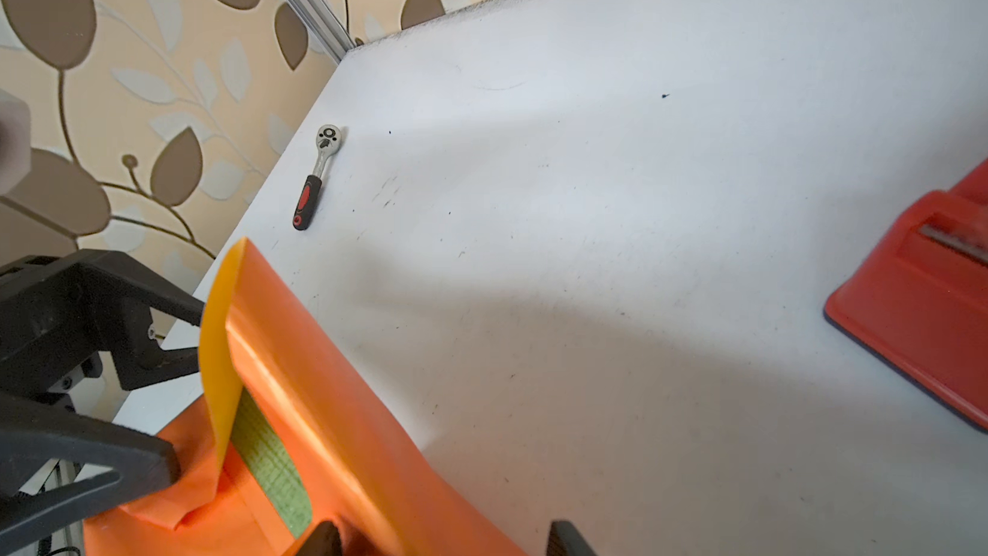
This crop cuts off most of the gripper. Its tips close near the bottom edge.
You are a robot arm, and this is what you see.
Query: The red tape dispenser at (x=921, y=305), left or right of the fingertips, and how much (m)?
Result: 0.150 to the right
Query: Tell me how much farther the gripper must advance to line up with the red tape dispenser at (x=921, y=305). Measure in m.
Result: 0.050
